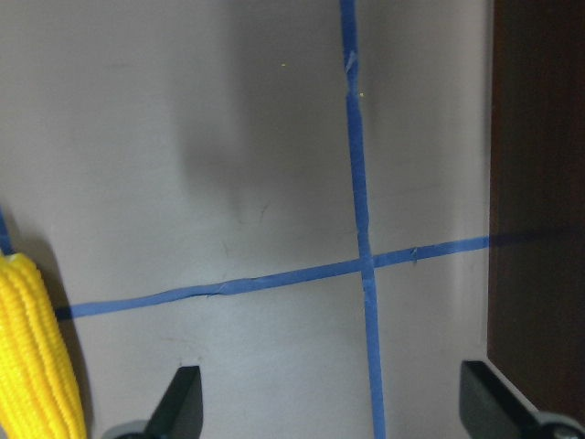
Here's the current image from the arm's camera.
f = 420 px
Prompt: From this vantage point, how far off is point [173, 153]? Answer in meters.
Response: 0.281 meters.

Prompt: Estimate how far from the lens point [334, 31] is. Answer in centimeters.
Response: 27.5 centimeters.

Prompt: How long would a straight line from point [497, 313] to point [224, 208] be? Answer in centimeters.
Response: 22.6 centimeters.

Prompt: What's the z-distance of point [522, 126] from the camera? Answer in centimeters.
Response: 27.4 centimeters.

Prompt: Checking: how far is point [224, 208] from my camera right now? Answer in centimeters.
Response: 29.5 centimeters.

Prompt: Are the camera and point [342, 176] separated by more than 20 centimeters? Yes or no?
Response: Yes.

